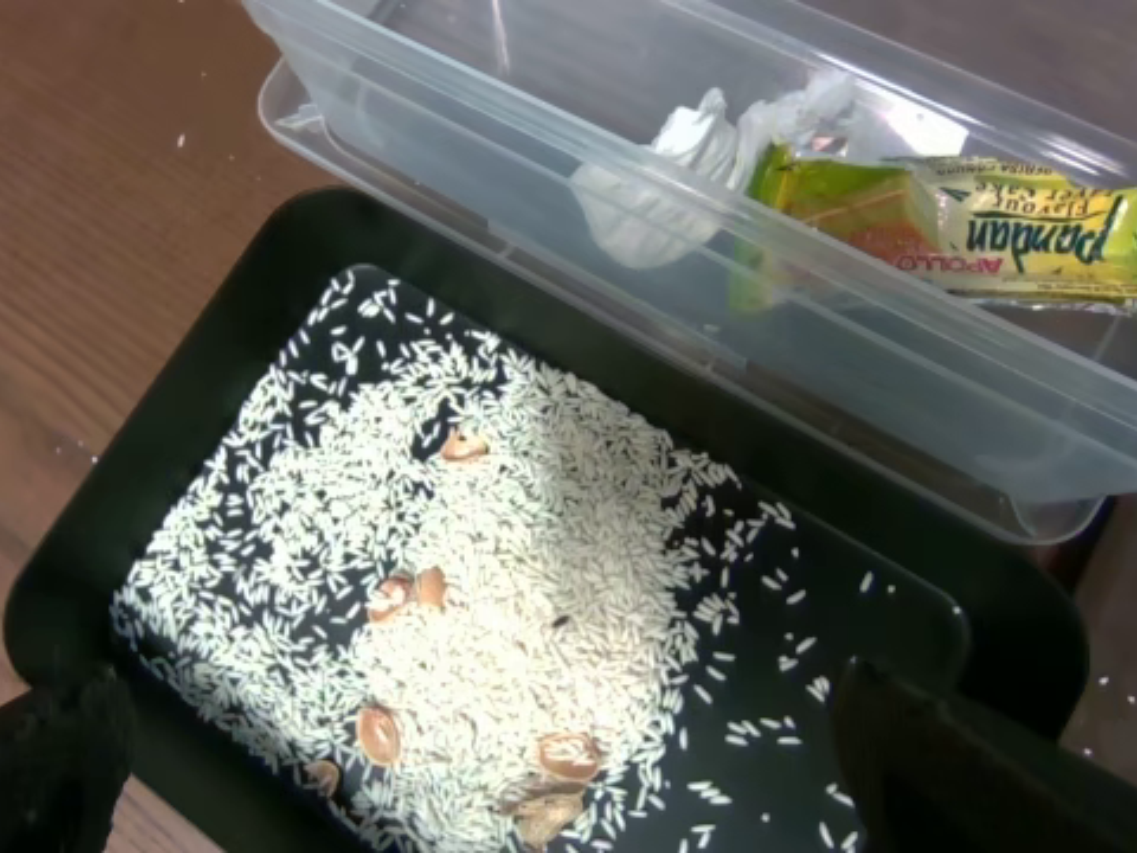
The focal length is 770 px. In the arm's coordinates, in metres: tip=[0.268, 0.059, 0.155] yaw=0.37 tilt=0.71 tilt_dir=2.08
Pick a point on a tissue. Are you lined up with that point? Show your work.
Tissue: pixel (657, 197)
Spot straight below the gripper: (526, 653)
Offset right in the picture ≈ 0.037 m
Offset up in the picture ≈ 0.111 m
Picture right, in the arm's axes = (cos(yaw), sin(yaw)) = (cos(0.37), sin(0.37)) = (0.932, 0.362)
Picture up, in the arm's axes = (-sin(yaw), cos(yaw)) = (-0.362, 0.932)
Move = offset right × picture right + offset up × picture up = 0.037 × (0.932, 0.362) + 0.111 × (-0.362, 0.932) = (-0.006, 0.117) m
Target = tip + move = (0.268, 0.059) + (-0.006, 0.117) = (0.262, 0.176) m
Distance to move = √((-0.006)² + 0.117²) = 0.117 m
Lined up (within 0.02 m)? 0.117 ≥ 0.02, so no
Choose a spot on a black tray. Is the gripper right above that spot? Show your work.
Black tray: pixel (185, 401)
Spot straight below the gripper: (526, 653)
Offset right in the picture ≈ -0.114 m
Offset up in the picture ≈ 0.082 m
Picture right, in the arm's axes = (cos(yaw), sin(yaw)) = (cos(0.37), sin(0.37)) = (0.932, 0.362)
Picture up, in the arm's axes = (-sin(yaw), cos(yaw)) = (-0.362, 0.932)
Move = offset right × picture right + offset up × picture up = -0.114 × (0.932, 0.362) + 0.082 × (-0.362, 0.932) = (-0.136, 0.035) m
Target = tip + move = (0.268, 0.059) + (-0.136, 0.035) = (0.132, 0.094) m
Distance to move = √((-0.136)² + 0.035²) = 0.140 m
Lined up (within 0.02 m)? 0.140 ≥ 0.02, so no
